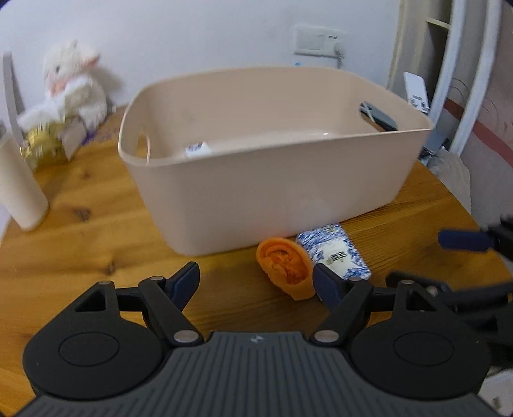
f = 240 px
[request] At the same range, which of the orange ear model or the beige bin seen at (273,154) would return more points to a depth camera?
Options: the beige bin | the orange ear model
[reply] the beige bin
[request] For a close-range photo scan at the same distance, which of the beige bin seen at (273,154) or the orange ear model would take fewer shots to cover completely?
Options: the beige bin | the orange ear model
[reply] the orange ear model
